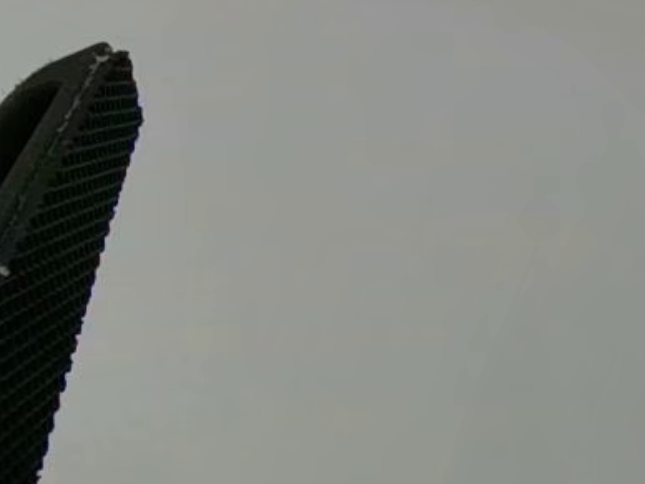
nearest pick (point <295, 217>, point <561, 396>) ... point <561, 396>
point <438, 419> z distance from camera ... 256 millimetres
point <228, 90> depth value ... 351 millimetres
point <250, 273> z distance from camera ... 293 millimetres
